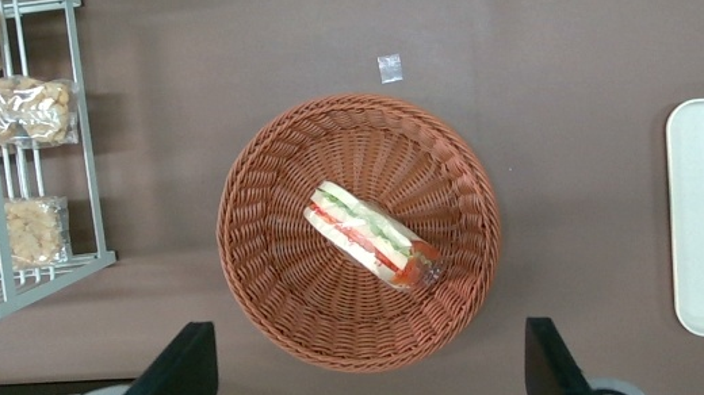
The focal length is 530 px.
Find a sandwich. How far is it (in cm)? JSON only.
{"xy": [372, 236], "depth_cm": 49.9}
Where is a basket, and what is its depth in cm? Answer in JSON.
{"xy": [282, 276], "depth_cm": 59.5}
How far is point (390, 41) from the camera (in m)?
0.596
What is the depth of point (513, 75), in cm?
59.0
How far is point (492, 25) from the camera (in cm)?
59.0
